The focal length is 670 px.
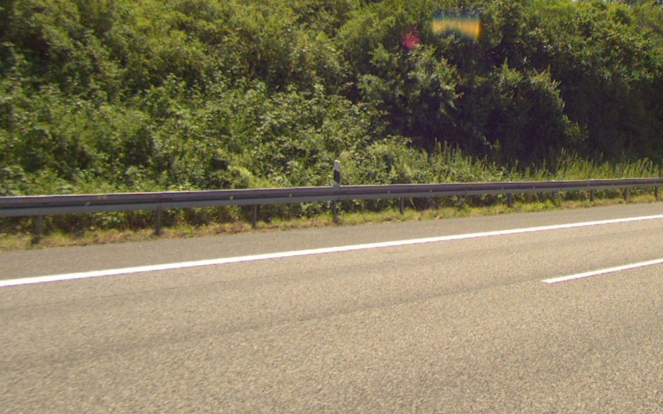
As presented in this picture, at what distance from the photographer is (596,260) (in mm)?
9128

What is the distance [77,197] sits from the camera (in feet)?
39.5

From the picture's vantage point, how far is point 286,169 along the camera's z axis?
1783 cm

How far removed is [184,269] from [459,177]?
1261 centimetres

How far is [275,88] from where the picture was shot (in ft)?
69.1

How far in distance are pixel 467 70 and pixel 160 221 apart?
13.6 meters

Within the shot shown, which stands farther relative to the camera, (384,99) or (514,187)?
(384,99)

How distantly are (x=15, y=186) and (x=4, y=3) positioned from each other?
6374 mm

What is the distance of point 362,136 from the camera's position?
19758mm

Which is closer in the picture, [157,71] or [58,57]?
[58,57]

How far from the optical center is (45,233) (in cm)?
1326

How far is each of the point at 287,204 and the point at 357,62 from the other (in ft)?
27.0

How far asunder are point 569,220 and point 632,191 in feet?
40.5

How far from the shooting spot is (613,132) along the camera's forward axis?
2870 cm

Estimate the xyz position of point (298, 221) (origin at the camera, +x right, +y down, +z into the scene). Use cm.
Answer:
(-66, 29, 1456)

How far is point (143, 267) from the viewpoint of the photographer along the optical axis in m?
9.53

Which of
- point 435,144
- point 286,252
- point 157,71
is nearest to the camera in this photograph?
point 286,252

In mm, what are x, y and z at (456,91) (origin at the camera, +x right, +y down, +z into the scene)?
(4288, -3813, 22561)

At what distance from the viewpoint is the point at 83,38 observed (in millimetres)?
18131

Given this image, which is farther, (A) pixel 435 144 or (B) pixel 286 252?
(A) pixel 435 144

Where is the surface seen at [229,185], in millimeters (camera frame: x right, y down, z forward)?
(-2371, -500, 16325)

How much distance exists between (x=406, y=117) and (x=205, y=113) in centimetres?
673

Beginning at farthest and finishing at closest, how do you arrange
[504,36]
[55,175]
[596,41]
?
[596,41]
[504,36]
[55,175]
